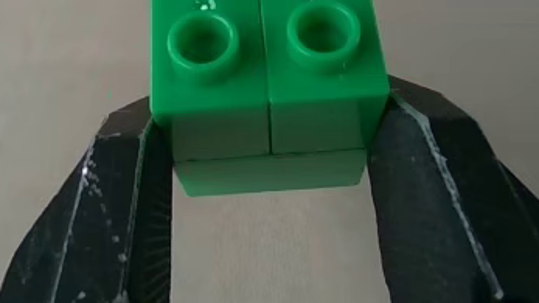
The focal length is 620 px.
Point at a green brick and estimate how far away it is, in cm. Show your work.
Location: (205, 38)
Edge pixels: (152, 43), (262, 36)
Apparent size = √((262 - 152)² + (43 - 36)²) = 110 px
Physical size ≈ 1.6 cm
Distance from the camera = focal length · physical size / apparent size = 620 · 1.6 / 110 = 9.0 cm
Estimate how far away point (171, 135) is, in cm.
9.2
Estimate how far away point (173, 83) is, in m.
0.087
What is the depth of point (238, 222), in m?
0.109
